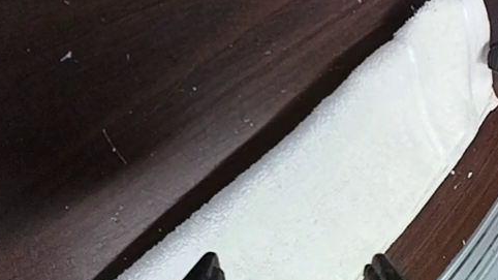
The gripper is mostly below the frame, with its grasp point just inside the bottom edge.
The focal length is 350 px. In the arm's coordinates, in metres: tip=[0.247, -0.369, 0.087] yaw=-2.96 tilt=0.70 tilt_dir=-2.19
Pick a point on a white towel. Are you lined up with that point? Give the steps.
White towel: at (294, 229)
Where the gripper would land if lowered vertically: (215, 209)
Offset right in the picture ≈ 0.044 m
Offset up in the picture ≈ -0.018 m
Picture right, in the arm's axes = (cos(yaw), sin(yaw)) = (cos(-2.96), sin(-2.96)) = (-0.984, -0.181)
Picture up, in the arm's axes = (-sin(yaw), cos(yaw)) = (0.181, -0.984)
Move = offset right × picture right + offset up × picture up = 0.044 × (-0.984, -0.181) + (-0.018) × (0.181, -0.984) = (-0.047, 0.010) m
Goal = tip + move = (0.247, -0.369) + (-0.047, 0.010) = (0.200, -0.359) m
Length of the move = √((-0.047)² + 0.010²) = 0.048 m
Lined up (within 0.02 m)? 0.048 ≥ 0.02, so no
